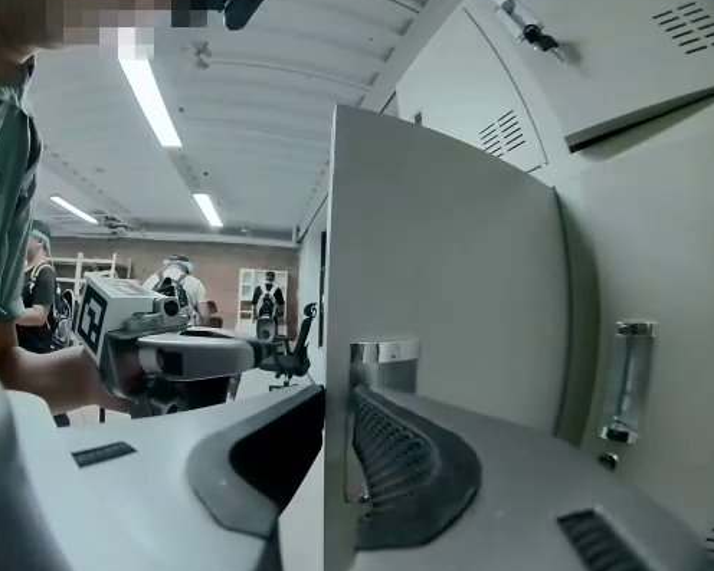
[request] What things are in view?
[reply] Gripper jaws, a pale cabinet door with metal handles, another gripper device with a black-and-white marker, people with backpacks, an office chair, shelves and ceiling lights.
[request] Which one's further back, pixel (219,97) or pixel (215,353)?
[reply] Pixel (219,97)
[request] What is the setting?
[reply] A large indoor room with strip ceiling lights
[request] Order the panel at (439,271) and pixel (303,181) by distance to the camera: which is closest?
[reply] The panel at (439,271)
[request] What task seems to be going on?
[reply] Opening or closing a cabinet door
